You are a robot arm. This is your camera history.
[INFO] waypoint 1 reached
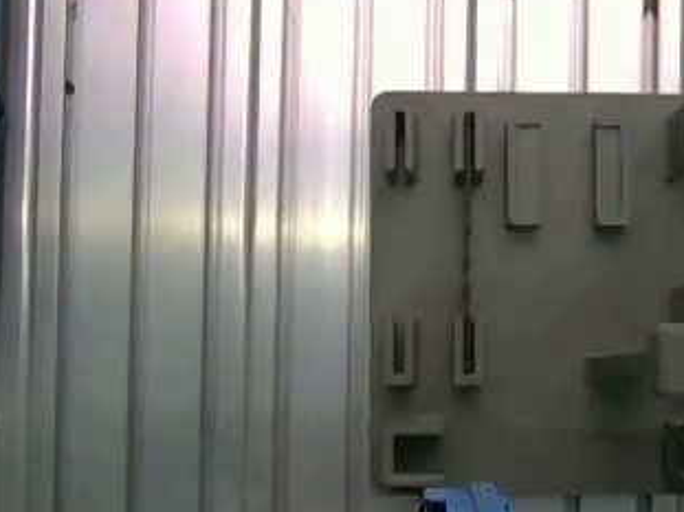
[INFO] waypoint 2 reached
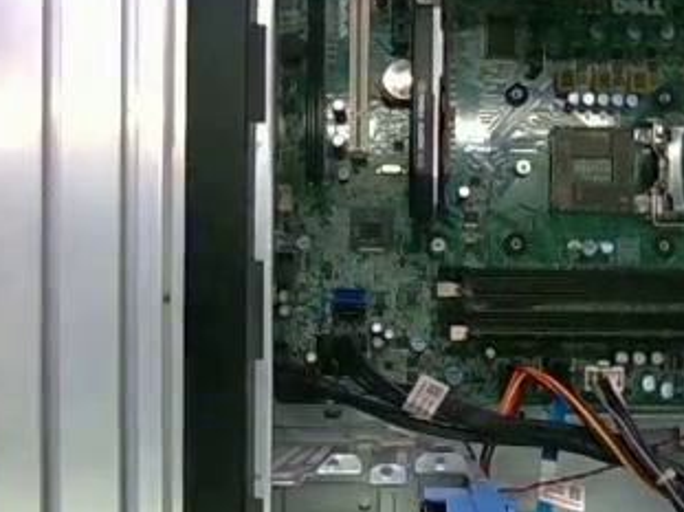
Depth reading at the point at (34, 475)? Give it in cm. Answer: 45.3
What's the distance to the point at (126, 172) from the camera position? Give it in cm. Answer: 47.1
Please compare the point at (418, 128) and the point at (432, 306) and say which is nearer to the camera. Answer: point at (418, 128)
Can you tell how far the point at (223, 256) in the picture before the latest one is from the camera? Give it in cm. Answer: 49.2
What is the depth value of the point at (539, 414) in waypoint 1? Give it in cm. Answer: 45.6
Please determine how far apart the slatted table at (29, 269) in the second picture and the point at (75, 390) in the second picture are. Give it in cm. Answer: 6.6
